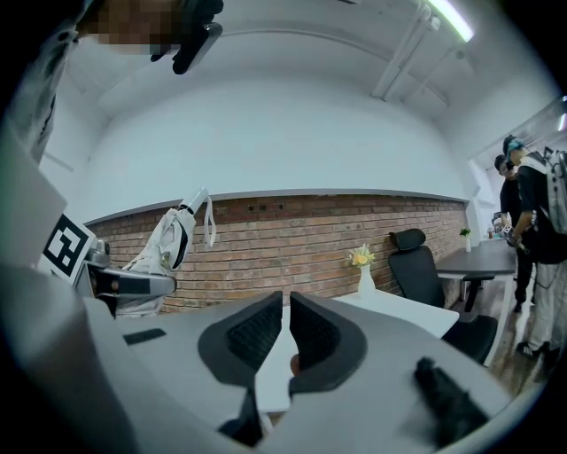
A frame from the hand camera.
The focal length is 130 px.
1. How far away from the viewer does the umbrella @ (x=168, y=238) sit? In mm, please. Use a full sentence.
The umbrella @ (x=168, y=238) lies at roughly 162 mm from the camera.
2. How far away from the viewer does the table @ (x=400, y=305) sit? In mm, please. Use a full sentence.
The table @ (x=400, y=305) lies at roughly 487 mm from the camera.
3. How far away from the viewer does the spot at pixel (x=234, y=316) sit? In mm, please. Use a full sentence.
The spot at pixel (x=234, y=316) lies at roughly 66 mm from the camera.
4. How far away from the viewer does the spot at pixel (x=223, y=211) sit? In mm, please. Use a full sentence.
The spot at pixel (x=223, y=211) lies at roughly 832 mm from the camera.
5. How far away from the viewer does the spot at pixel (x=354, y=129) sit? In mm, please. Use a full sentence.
The spot at pixel (x=354, y=129) lies at roughly 904 mm from the camera.
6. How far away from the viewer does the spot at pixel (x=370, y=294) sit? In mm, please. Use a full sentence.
The spot at pixel (x=370, y=294) lies at roughly 649 mm from the camera.
